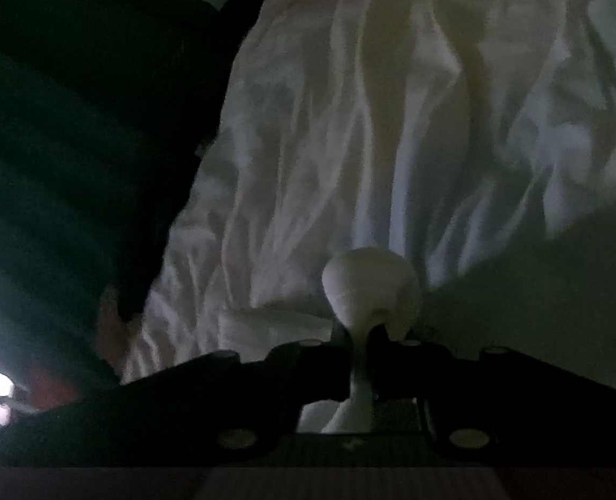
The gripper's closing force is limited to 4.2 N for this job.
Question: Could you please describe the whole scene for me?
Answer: In a dimly lit view, a dark two-jawed gripper at the bottom holds a piece of pale fabric that bulges up into a rounded fold. Beyond it lies a large, wrinkled white cloth, with a dark greenish area on the left and a small bright spot near the lower left edge.

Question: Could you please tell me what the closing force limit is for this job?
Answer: The closing force limit is 4.2 N.

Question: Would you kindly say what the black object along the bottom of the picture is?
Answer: A two-jawed gripper

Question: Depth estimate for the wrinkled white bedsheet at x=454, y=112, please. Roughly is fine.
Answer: 0.22 m

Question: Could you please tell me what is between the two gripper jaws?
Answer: A pinched piece of pale fabric is between the two jaws.

